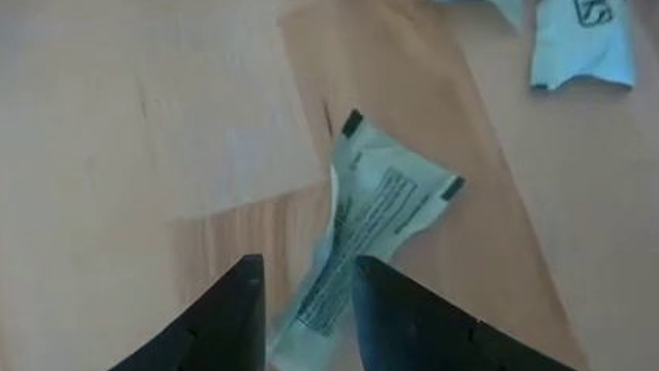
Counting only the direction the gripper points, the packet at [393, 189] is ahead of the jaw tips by 1.8 cm.
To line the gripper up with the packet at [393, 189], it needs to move 2.1 cm to the right.
